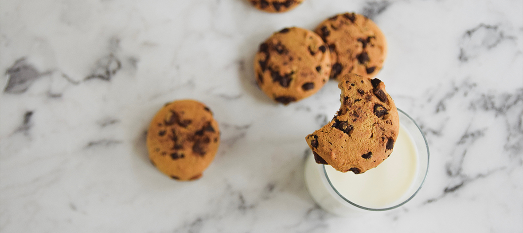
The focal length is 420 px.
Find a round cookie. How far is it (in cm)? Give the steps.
Pixel: (357, 127)
Opposite edges: (336, 169), (381, 82)
Apparent span = sqrt((381 - 336)^2 + (169 - 82)^2) = 98 px
True span ≈ 6.3 cm
Depth = focal length * true span / apparent span = 420 * 6.3 / 98 = 27.0 cm
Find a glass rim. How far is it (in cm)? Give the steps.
Pixel: (406, 200)
Opposite edges: (347, 202), (427, 148)
Apparent span = sqrt((427 - 347)^2 + (202 - 148)^2) = 97 px
True span ≈ 6.9 cm
Depth = focal length * true span / apparent span = 420 * 6.9 / 97 = 29.9 cm
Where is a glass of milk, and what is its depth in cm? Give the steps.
Pixel: (374, 180)
Opposite edges: (315, 201), (428, 154)
Apparent span = sqrt((428 - 315)^2 + (201 - 154)^2) = 122 px
True span ≈ 9.0 cm
Depth = focal length * true span / apparent span = 420 * 9.0 / 122 = 31.0 cm
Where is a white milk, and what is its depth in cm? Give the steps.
Pixel: (380, 177)
Opposite edges: (344, 197), (417, 158)
Apparent span = sqrt((417 - 344)^2 + (197 - 158)^2) = 83 px
True span ≈ 6.1 cm
Depth = focal length * true span / apparent span = 420 * 6.1 / 83 = 30.9 cm
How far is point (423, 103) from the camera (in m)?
0.38
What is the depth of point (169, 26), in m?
0.38
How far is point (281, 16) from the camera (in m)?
0.38
